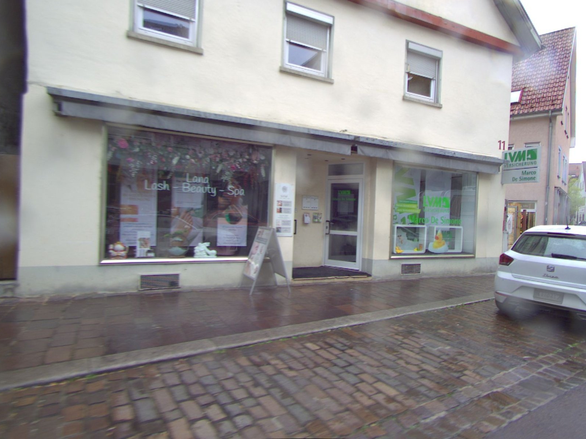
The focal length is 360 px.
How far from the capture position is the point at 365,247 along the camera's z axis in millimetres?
8163

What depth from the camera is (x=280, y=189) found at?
23.1 ft

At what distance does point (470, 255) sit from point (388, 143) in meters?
3.87

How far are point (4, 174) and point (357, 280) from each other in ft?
21.4

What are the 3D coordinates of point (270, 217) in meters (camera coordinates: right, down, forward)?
(-0.43, -0.04, 6.99)

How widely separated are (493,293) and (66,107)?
701 cm

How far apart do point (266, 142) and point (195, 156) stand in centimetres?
133

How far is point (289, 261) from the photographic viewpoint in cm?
720

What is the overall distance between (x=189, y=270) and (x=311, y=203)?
3492mm

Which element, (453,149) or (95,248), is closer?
(95,248)

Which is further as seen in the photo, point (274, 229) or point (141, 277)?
point (274, 229)

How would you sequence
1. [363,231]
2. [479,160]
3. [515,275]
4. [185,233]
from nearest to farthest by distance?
[515,275], [185,233], [363,231], [479,160]

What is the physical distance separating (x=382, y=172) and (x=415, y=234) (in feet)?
6.53

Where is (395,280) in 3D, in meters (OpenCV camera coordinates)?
(2.34, 1.33, 8.14)

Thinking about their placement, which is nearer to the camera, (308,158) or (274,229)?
(274,229)

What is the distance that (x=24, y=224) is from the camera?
548cm

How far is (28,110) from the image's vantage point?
543cm

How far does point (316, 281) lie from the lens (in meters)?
7.44

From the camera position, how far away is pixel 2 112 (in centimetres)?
645

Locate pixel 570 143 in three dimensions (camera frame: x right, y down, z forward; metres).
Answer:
(18.43, -4.86, 23.21)

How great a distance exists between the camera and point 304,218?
8.60m

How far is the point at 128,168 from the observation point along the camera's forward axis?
21.4 feet

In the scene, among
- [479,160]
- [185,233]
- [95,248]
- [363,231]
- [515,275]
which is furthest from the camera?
[479,160]
